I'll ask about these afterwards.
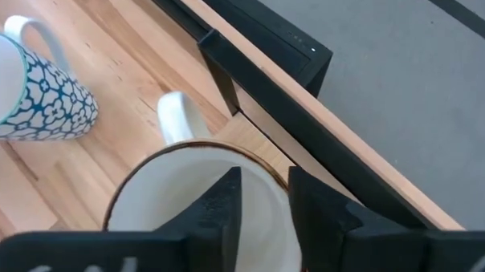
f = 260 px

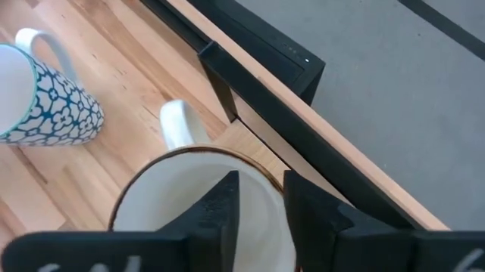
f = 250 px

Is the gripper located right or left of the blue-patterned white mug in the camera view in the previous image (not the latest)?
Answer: Right
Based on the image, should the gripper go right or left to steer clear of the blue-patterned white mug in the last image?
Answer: Right
